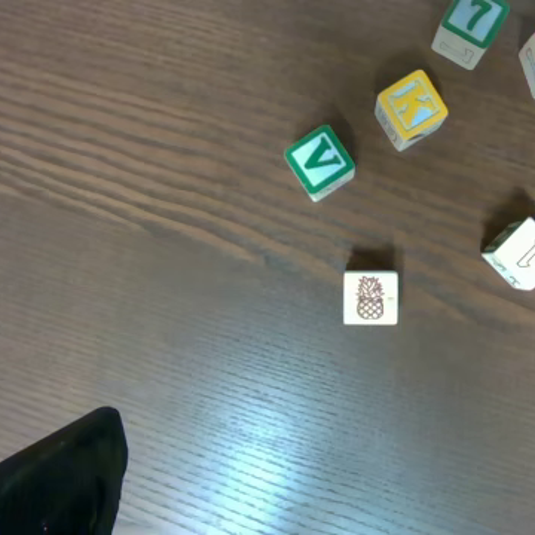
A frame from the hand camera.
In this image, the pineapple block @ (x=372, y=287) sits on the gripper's right.
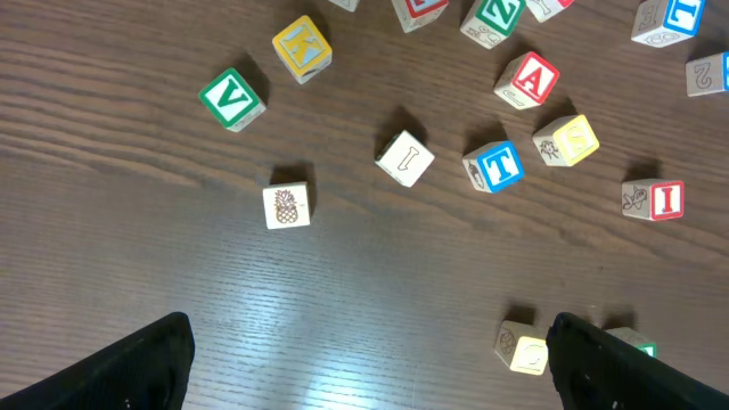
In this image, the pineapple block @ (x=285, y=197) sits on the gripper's left.
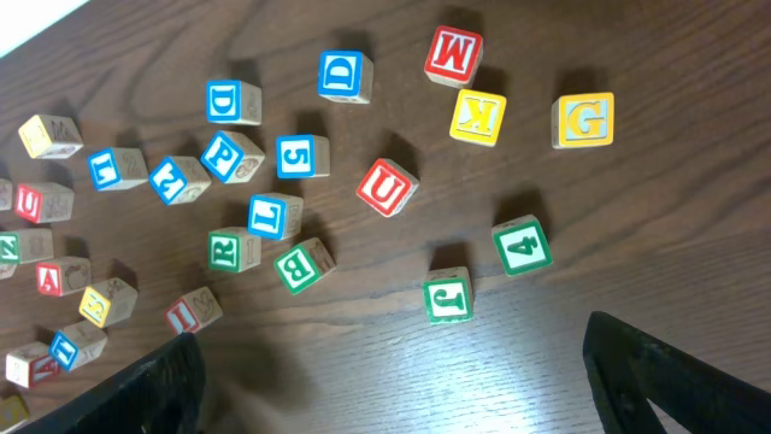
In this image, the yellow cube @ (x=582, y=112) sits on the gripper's right.
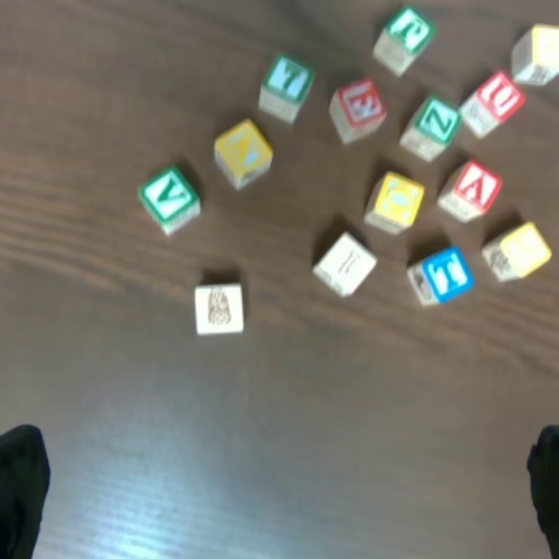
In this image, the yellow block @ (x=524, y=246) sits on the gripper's right.
